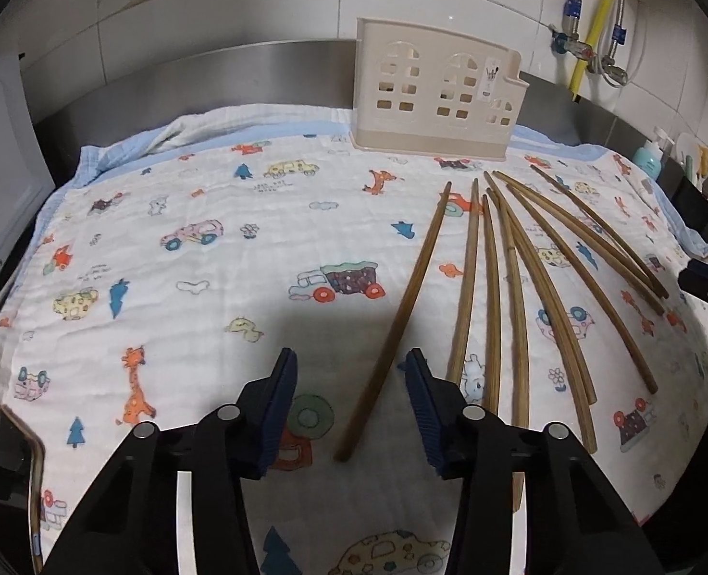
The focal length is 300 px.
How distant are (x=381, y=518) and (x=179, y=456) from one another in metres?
0.084

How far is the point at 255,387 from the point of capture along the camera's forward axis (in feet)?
0.295

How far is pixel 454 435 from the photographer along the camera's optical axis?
0.072 metres

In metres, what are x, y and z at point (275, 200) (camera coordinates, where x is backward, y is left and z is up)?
(-0.221, 0.062, 0.069)

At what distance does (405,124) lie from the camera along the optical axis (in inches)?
10.44

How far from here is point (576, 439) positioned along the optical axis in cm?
5.7

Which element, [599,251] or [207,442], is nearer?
[207,442]

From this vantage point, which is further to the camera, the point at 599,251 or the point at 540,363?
the point at 599,251

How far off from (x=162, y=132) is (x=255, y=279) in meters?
0.281

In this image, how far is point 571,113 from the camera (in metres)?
0.386

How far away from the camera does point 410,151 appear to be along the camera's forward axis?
0.288 m

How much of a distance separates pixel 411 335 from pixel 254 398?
93 mm

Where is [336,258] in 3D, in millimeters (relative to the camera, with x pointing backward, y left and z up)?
(-185, 11, 18)

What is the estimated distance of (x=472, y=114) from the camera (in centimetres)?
25.7

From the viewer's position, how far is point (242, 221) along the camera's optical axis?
0.662ft

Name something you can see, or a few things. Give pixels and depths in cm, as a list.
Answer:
- steel-backed bench (204, 70): 25.2 cm

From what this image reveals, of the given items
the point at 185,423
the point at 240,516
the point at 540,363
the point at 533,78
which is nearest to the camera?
the point at 240,516

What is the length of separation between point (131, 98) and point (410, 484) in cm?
47.0
